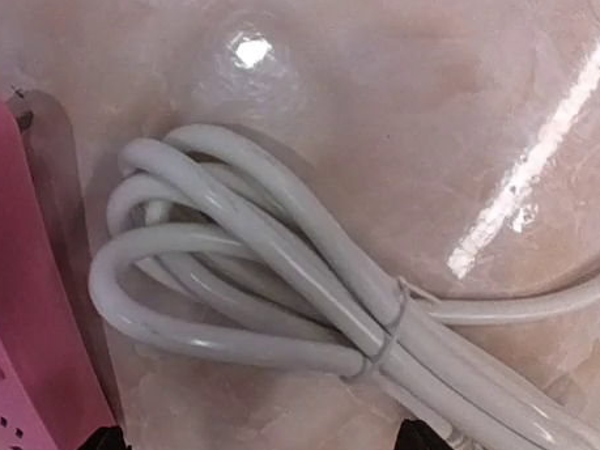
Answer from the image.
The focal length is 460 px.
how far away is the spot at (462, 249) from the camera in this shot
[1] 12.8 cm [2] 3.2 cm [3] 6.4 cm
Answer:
1
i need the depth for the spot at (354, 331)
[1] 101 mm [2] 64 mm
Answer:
1
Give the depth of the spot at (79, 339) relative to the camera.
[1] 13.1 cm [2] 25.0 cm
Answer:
1
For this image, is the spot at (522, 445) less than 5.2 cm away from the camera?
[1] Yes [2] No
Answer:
2
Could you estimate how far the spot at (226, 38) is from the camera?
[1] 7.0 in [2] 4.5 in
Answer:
2
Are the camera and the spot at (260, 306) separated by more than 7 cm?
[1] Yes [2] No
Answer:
1
